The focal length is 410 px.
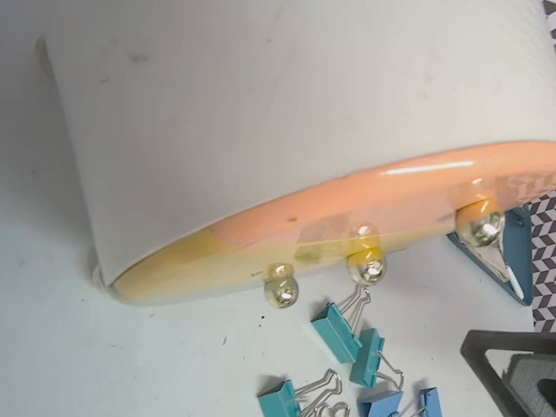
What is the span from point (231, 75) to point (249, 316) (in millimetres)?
238

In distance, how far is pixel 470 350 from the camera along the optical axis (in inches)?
8.50

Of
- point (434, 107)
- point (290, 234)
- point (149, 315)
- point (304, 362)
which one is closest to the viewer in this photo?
point (434, 107)

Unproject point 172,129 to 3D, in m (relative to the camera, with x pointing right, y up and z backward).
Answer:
(-0.030, 0.021, -0.140)

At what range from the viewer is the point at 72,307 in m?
0.270

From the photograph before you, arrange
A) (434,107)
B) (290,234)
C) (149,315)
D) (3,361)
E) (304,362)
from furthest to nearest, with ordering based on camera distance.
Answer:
(304,362) → (149,315) → (3,361) → (290,234) → (434,107)

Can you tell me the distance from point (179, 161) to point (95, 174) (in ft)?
0.182

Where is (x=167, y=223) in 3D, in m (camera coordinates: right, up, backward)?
(-0.033, -0.006, -0.142)

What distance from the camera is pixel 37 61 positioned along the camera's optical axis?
30.2 centimetres

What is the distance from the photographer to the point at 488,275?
616 millimetres

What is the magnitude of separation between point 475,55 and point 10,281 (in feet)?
0.841

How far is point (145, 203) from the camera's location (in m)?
0.150

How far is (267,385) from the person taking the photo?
1.072 feet

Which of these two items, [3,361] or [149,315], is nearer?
[3,361]

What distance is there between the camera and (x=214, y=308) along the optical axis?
1.048 feet

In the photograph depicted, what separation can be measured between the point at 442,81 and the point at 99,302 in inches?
9.49

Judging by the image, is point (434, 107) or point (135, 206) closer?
point (434, 107)

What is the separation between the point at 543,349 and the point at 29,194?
0.988 ft

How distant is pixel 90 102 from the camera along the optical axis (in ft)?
0.566

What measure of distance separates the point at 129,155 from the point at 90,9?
4.8 centimetres

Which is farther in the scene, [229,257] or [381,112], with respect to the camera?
[229,257]

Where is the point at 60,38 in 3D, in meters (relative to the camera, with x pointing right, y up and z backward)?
(-0.078, 0.058, -0.189)

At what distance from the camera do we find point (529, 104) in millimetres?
126
